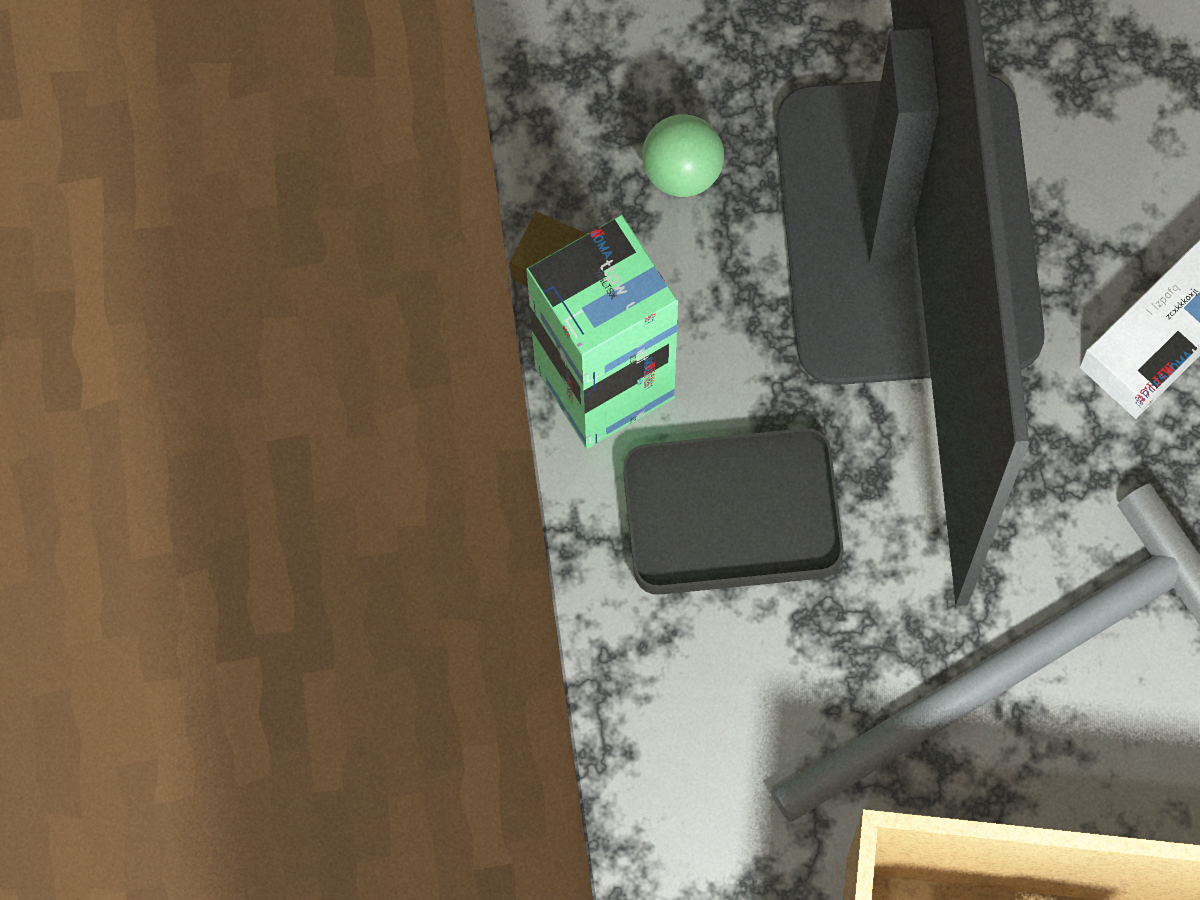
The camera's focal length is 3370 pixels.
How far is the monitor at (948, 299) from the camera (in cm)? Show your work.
Real span ≈ 17.0 cm
Endpoints: (794, 317), (1039, 290)
Span in the image = sqrt((1039 - 794)^2 + (317 - 290)^2) = 246 px
Distance = focal length * real span / span in the image = 3370 * 17.0 / 246 = 232.9 cm
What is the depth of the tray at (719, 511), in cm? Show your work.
Real span ≈ 14.2 cm
Endpoints: (628, 521), (837, 500)
Span in the image = sqrt((837 - 628)^2 + (521 - 500)^2) = 210 px
Distance = focal length * real span / span in the image = 3370 * 14.2 / 210 = 227.9 cm
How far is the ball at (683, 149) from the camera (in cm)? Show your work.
Real span ≈ 5.5 cm
Endpoints: (683, 115), (683, 196)
Span in the image = 196 - 115 = 81 px
Distance = focal length * real span / span in the image = 3370 * 5.5 / 81 = 228.8 cm
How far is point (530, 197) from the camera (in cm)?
235.6
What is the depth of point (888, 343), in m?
2.311
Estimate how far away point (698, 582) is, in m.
2.255
